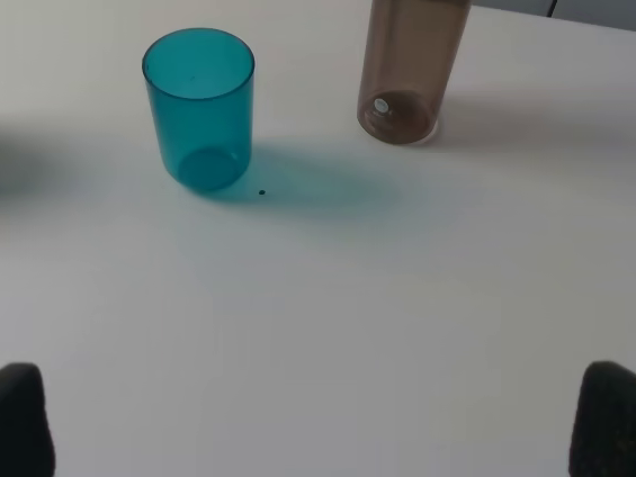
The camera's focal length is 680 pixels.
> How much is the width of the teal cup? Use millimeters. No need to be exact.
64
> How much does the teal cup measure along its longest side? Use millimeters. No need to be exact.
111
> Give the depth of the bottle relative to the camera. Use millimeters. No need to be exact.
446
